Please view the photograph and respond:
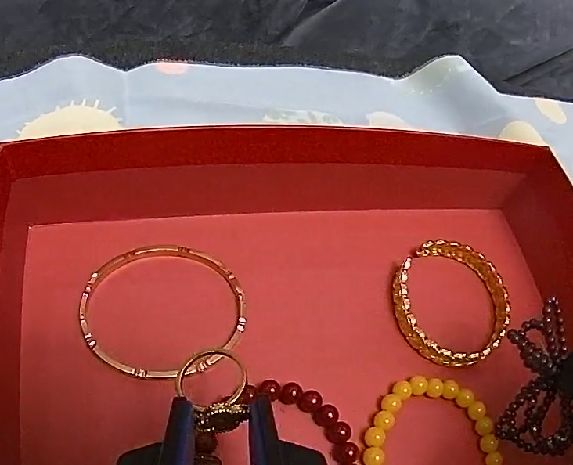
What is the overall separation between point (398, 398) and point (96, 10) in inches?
24.87

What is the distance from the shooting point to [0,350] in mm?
129

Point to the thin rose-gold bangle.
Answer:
(164, 313)

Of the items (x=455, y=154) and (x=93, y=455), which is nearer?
(x=93, y=455)

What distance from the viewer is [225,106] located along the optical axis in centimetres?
24.8

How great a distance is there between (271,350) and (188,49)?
194 millimetres

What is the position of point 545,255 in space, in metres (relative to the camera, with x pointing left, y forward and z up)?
(-0.129, 0.215, -0.008)

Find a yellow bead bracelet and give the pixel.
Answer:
[434,452]

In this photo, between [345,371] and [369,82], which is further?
[369,82]

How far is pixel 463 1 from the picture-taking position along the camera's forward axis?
2.339 ft

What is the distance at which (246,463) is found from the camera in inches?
5.76

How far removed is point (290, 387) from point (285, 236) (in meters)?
0.07

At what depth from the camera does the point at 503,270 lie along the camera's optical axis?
221 millimetres

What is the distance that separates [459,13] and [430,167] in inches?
26.09

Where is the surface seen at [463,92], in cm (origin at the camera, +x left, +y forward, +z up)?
(-11.3, 28.2, 8.9)

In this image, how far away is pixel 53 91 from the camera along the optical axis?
0.743 ft

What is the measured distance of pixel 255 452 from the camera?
0.10 m

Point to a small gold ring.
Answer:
[214, 376]

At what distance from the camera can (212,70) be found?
26.5cm

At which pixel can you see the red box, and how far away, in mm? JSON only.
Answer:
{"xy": [264, 143], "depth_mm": 177}
